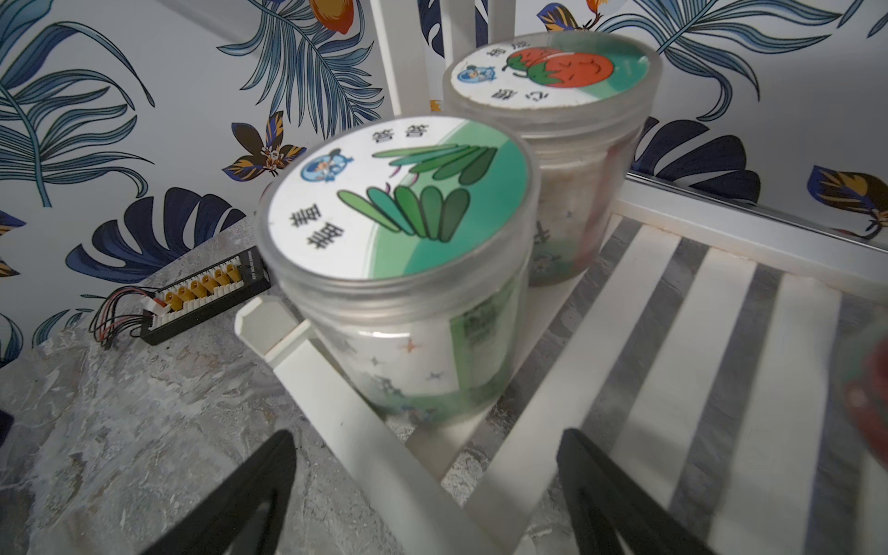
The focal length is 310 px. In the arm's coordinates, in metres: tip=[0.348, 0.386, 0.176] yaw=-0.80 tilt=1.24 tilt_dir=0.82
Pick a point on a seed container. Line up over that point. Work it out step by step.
Seed container: pixel (398, 269)
Going straight down, the gripper lands at: (440, 471)
Gap right in the image: about 0.000 m
Gap up in the image: about 0.020 m
Image right, in the arm's axes = (cos(yaw), sin(yaw)) = (cos(-0.80), sin(-0.80)) = (0.697, -0.717)
Image up, in the arm's axes = (-sin(yaw), cos(yaw)) = (0.717, 0.697)
Move = gap right * image right + gap up * image up = 0.000 * (0.697, -0.717) + 0.020 * (0.717, 0.697) = (0.014, 0.014) m
Target = tip + move = (0.348, 0.386) + (0.014, 0.014) = (0.362, 0.400) m
Length of the move = sqrt(0.014^2 + 0.014^2) = 0.01980 m
Lined up before moving (within 0.02 m)? 0.01980 < 0.02, so yes
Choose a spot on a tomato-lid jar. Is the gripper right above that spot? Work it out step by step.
Tomato-lid jar: pixel (552, 83)
Going straight down, the gripper lands at: (440, 471)
Gap right in the image: about 0.054 m
Gap up in the image: about 0.100 m
Image right, in the arm's axes = (cos(yaw), sin(yaw)) = (cos(-0.80), sin(-0.80)) = (0.697, -0.717)
Image up, in the arm's axes = (-sin(yaw), cos(yaw)) = (0.717, 0.697)
Move = gap right * image right + gap up * image up = 0.054 * (0.697, -0.717) + 0.100 * (0.717, 0.697) = (0.109, 0.031) m
Target = tip + move = (0.348, 0.386) + (0.109, 0.031) = (0.457, 0.417) m
Length of the move = sqrt(0.109^2 + 0.031^2) = 0.113 m
Lined up (within 0.02 m)? 0.113 >= 0.02, so no
